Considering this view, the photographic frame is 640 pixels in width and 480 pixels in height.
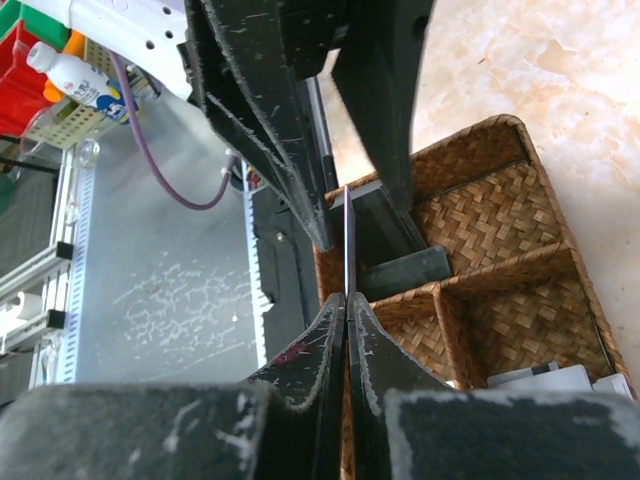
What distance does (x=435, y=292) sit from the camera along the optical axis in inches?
11.61

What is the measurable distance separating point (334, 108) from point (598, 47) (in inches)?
11.10

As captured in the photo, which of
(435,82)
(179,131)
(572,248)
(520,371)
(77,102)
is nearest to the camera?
(572,248)

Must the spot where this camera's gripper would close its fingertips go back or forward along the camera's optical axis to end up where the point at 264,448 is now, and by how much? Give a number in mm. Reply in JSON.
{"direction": "back", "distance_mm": 113}

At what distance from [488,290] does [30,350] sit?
763 mm

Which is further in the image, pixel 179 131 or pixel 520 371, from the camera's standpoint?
pixel 179 131

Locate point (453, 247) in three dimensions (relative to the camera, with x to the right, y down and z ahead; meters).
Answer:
(0.121, 0.007, 0.380)

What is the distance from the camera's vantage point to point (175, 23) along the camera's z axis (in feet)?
1.311

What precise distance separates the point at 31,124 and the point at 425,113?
29.05 inches

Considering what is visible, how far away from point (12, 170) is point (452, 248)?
4.348m

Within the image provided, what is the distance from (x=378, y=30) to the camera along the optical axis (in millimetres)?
158

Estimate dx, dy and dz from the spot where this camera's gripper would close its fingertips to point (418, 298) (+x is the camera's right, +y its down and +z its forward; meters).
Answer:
(0.064, 0.022, 0.169)

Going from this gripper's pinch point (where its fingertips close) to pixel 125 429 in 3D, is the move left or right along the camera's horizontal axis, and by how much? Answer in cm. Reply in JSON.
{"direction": "left", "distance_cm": 2.4}

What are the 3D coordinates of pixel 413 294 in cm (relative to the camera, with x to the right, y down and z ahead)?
(6.8, 3.9, 30.5)

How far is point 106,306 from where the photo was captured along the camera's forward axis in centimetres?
66.4

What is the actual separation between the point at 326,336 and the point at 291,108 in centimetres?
8.3

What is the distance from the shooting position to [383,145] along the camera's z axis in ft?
0.618

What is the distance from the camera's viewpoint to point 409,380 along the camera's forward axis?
7.7cm

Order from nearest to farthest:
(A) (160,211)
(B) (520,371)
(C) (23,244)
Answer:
(B) (520,371), (A) (160,211), (C) (23,244)

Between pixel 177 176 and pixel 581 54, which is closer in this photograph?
pixel 581 54

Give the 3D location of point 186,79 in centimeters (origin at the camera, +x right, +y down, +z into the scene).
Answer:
(-12.3, -15.0, 41.6)

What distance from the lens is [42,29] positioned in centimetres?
73.0

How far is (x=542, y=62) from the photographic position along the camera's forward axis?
1.257ft

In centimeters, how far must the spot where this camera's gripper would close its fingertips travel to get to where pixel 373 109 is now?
8.6

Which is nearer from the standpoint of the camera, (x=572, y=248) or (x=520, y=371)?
(x=572, y=248)

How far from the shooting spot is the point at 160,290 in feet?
1.973

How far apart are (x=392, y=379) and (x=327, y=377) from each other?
0.013 meters
